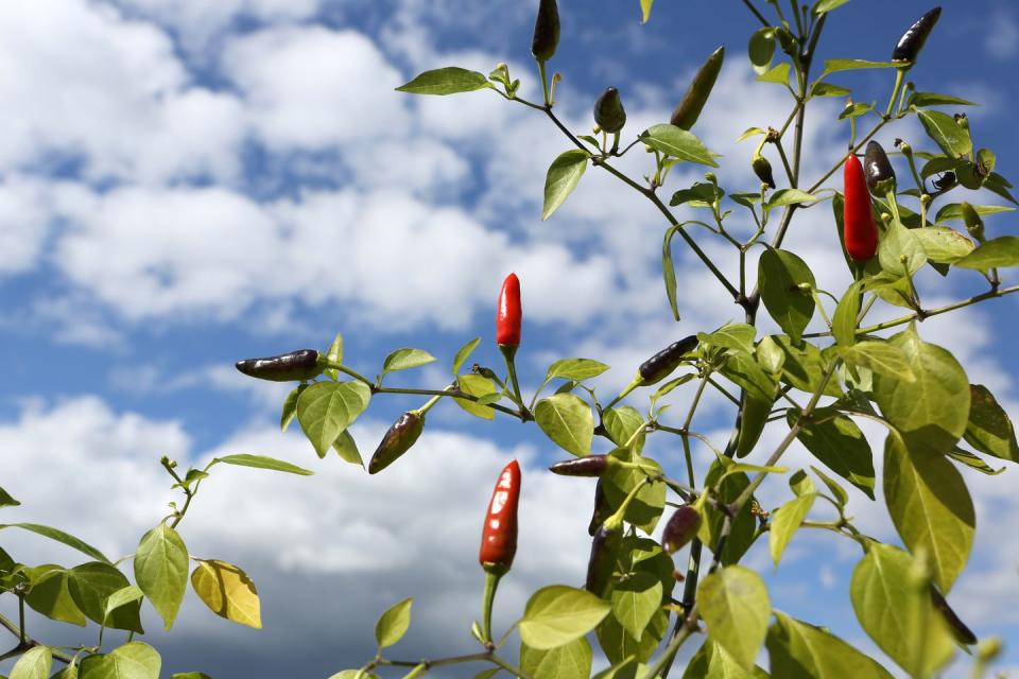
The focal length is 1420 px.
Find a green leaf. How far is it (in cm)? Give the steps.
Pixel: (929, 509)
Endpoints: (893, 433), (959, 573)
Size in the image = sqrt((959 - 893)^2 + (573 - 433)^2) = 155 px
Actual size ≈ 4.4 cm
Depth = focal length * actual size / size in the image = 1420 * 4.4 / 155 = 40.3 cm
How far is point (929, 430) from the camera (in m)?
0.405
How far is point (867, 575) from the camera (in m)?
0.397
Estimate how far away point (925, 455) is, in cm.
40.6
